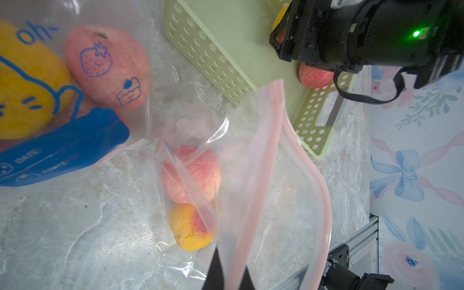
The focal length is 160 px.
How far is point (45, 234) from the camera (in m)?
0.169
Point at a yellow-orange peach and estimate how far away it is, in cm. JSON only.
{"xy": [188, 228], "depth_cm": 17.4}
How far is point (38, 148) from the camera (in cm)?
11.2
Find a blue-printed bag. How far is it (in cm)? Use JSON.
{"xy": [62, 145], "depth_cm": 12.1}
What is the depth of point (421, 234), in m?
0.469
